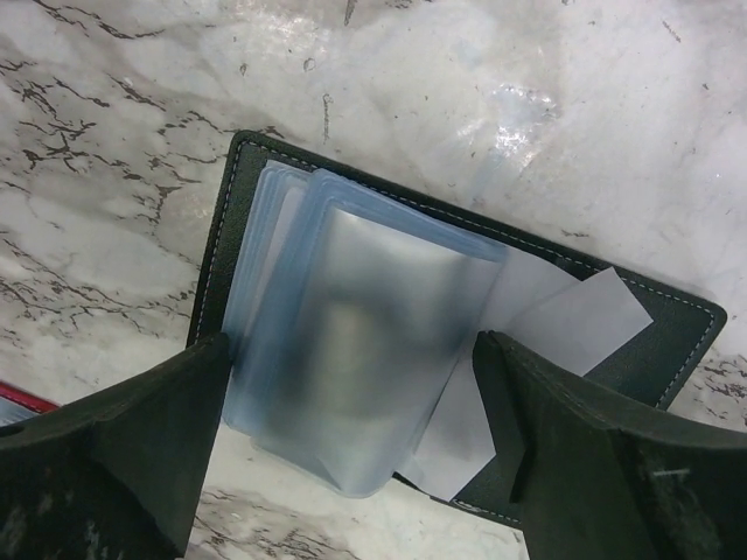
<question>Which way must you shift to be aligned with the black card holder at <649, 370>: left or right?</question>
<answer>Right, no doubt.</answer>
